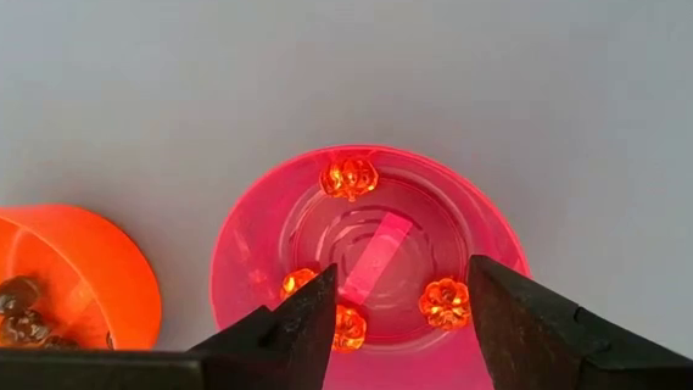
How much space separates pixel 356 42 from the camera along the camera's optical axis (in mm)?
169

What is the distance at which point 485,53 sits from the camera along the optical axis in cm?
16.1

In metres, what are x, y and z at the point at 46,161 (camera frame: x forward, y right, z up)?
(0.209, -0.156, 0.017)

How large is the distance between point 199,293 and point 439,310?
0.411 ft

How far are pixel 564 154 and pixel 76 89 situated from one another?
230 millimetres

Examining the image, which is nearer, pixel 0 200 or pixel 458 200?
pixel 458 200

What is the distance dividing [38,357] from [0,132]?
0.235 meters

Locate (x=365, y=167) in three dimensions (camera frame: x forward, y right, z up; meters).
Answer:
(0.164, 0.008, 0.011)

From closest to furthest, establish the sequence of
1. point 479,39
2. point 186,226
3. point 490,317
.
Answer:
point 490,317 < point 479,39 < point 186,226

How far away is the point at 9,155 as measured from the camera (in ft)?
0.695

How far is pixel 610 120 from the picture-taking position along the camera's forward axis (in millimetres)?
158

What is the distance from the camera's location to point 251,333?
6.4 cm

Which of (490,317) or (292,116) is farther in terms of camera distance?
(292,116)

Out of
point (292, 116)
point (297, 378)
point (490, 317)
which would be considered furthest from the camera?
point (292, 116)

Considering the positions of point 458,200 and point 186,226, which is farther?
point 186,226

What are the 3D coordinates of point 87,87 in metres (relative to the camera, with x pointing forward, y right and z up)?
(0.195, -0.126, 0.052)

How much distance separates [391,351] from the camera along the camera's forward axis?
189 mm

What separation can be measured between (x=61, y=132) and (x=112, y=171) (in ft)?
0.106

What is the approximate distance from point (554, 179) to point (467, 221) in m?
0.041

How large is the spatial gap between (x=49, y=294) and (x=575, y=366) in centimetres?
26.2

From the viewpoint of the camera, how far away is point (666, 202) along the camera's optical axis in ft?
0.529

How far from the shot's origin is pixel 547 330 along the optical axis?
0.065 metres

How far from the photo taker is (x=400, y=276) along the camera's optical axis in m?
0.187
